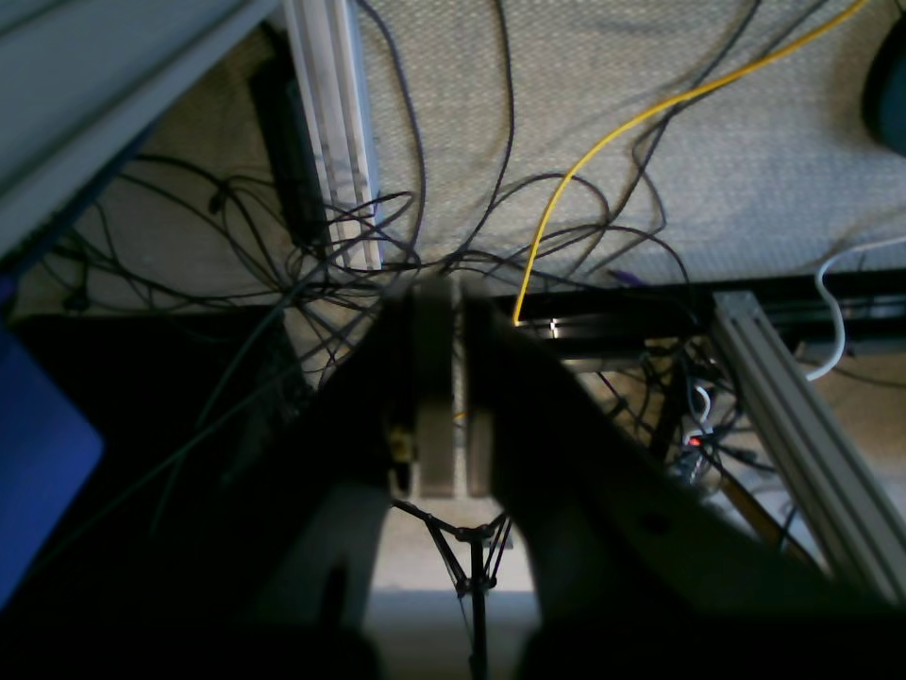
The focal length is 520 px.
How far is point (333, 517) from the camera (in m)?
0.07
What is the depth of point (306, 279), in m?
0.76
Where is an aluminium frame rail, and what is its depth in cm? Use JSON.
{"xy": [801, 443], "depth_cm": 58.2}
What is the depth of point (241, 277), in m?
0.79
